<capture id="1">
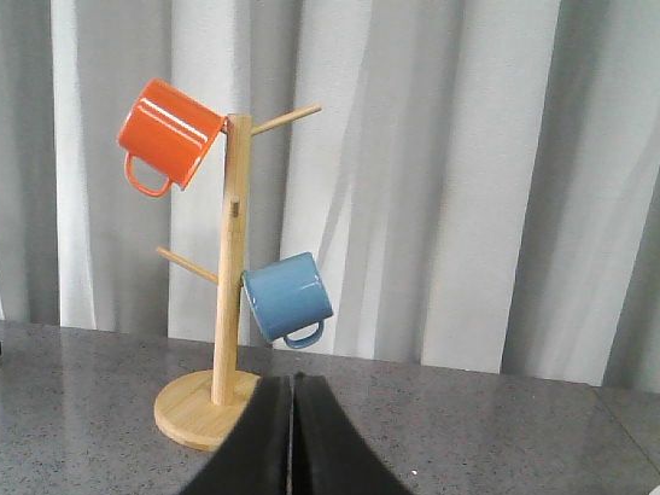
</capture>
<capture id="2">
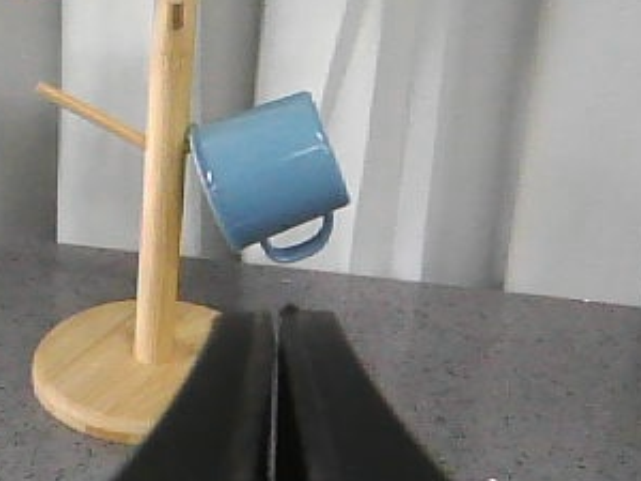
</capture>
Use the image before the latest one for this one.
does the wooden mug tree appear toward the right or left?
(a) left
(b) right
a
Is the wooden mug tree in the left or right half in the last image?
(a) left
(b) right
a
